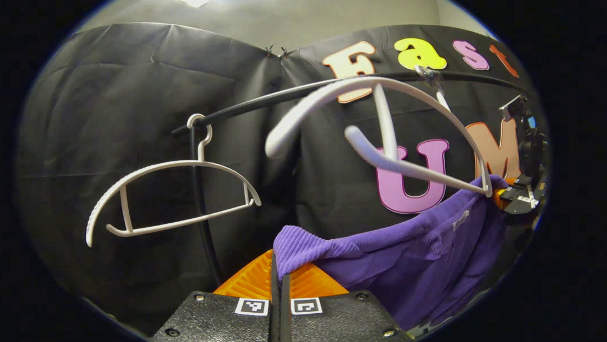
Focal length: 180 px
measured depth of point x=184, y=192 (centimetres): 41.1
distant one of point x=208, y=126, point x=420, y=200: point x=420, y=200
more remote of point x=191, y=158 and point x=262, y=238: point x=262, y=238
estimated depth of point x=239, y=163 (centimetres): 55.5
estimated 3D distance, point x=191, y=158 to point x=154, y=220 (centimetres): 27.9
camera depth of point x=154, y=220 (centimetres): 33.0
